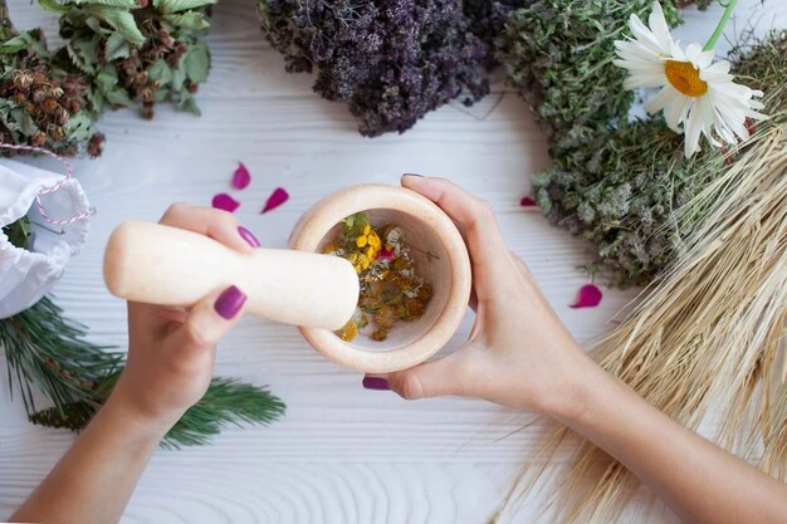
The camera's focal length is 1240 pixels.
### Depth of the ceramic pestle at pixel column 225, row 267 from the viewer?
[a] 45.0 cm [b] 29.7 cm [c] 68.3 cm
[c] 68.3 cm

